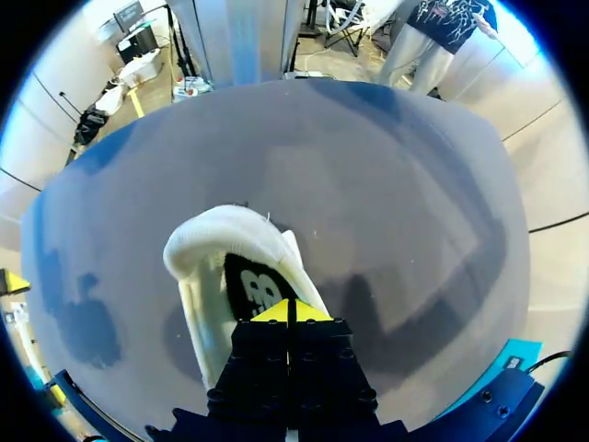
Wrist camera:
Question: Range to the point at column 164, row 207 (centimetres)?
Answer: 17.8 centimetres.

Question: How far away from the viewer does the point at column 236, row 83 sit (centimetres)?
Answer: 46.3 centimetres.

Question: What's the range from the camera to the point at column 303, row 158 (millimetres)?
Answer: 203 millimetres.

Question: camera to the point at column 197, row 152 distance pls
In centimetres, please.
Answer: 19.4 centimetres.

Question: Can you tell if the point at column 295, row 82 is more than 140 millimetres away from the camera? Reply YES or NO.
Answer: YES.

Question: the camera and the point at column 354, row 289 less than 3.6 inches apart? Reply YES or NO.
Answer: NO.

